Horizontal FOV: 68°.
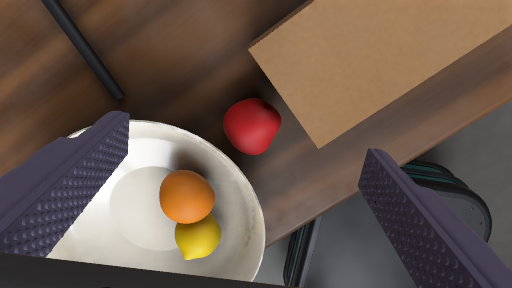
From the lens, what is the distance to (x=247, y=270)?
1.209ft

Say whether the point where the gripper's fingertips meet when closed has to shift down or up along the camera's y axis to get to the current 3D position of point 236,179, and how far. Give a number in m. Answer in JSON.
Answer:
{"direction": "down", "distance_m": 0.030}

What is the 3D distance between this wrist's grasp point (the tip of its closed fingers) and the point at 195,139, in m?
0.127

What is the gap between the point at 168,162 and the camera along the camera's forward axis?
14.61 inches

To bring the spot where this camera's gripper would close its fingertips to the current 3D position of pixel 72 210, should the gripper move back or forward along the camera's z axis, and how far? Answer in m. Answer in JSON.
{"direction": "back", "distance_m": 0.070}

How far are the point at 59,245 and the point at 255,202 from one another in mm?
204

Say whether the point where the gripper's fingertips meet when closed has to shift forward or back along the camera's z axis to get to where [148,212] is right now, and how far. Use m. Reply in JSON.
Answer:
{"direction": "forward", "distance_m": 0.184}

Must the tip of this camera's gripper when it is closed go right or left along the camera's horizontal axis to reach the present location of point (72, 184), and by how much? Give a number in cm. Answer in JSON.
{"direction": "left", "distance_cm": 6.2}

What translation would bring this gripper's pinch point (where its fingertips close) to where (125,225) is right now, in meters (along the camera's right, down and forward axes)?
(-0.132, 0.081, 0.189)

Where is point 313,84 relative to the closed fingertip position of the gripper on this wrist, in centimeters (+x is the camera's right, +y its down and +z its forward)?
(5.0, -5.1, 9.1)

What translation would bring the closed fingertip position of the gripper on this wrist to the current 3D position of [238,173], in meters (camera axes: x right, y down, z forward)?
(-0.011, 0.022, 0.119)

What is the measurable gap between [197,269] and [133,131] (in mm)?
164

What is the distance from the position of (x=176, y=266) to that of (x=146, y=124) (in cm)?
17.4

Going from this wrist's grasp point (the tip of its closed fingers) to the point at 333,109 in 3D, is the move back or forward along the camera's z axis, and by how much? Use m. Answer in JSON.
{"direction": "forward", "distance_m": 0.098}

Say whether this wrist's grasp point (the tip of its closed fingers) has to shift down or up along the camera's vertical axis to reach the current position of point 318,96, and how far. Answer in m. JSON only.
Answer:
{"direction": "up", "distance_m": 0.042}

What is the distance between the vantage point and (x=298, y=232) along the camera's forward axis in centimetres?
109.4

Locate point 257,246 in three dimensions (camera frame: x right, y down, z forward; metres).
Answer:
(0.001, 0.096, 0.357)

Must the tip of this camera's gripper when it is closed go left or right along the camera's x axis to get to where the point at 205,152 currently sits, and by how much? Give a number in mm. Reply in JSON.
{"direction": "left", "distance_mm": 43}

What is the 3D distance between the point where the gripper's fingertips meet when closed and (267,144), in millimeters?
133

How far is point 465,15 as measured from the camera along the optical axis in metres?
0.282
